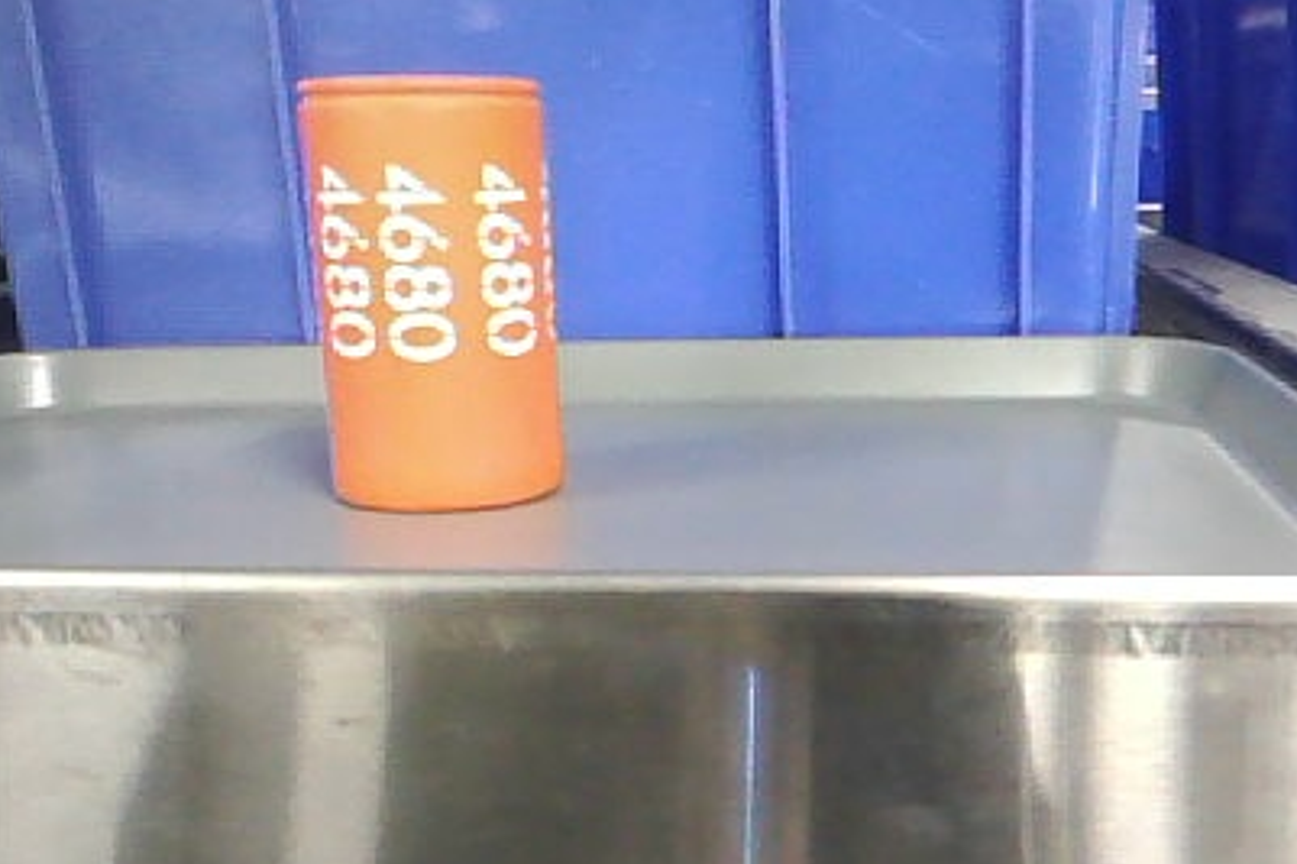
The horizontal direction the orange capacitor must move in the image to reach the tray at x=729, y=454 is right.
In image terms, the vertical direction the orange capacitor must move to reach the tray at x=729, y=454 is down.
